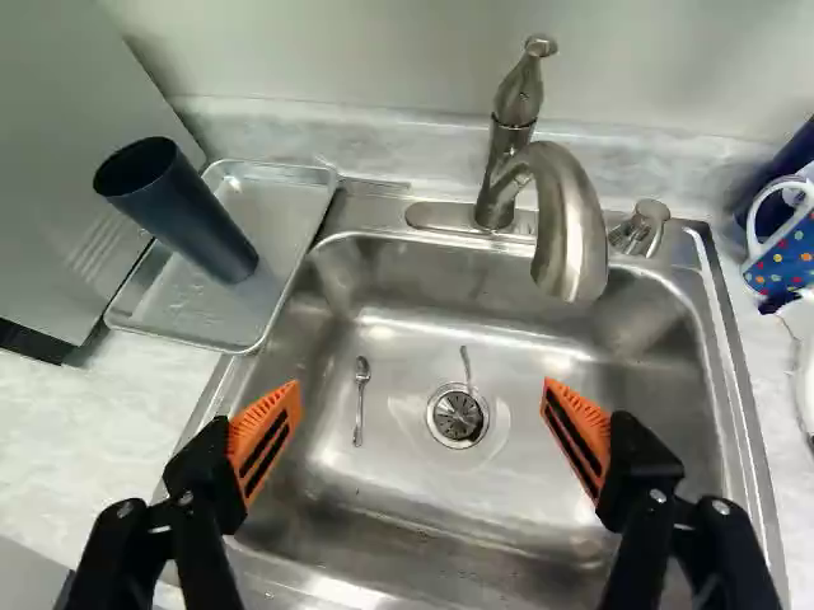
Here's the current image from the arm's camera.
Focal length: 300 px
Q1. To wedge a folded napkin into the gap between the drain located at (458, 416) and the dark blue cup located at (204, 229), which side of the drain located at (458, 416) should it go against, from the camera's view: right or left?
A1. left

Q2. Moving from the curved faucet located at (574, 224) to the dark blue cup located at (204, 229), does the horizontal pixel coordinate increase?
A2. no

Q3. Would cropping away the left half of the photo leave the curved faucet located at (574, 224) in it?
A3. yes

